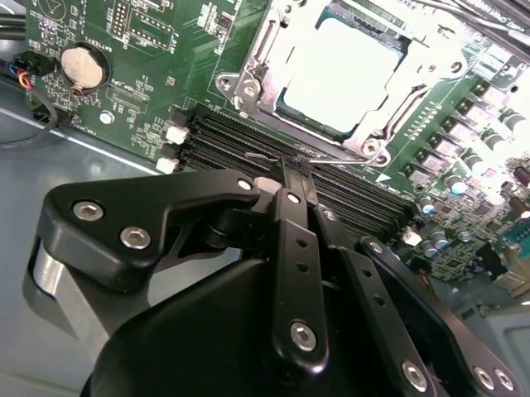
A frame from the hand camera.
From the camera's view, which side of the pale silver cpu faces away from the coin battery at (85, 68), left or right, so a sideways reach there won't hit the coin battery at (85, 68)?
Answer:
Right
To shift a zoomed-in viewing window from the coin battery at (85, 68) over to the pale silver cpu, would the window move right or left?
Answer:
Right
